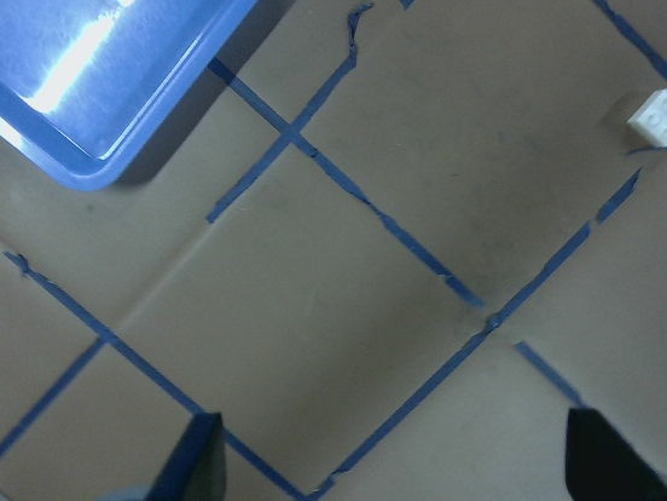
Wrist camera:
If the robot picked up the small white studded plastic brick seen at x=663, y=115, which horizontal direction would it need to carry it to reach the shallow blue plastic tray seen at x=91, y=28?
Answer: left
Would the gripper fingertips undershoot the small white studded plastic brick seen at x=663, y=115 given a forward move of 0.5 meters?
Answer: no
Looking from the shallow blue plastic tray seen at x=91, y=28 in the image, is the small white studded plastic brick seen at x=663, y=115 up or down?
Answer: down
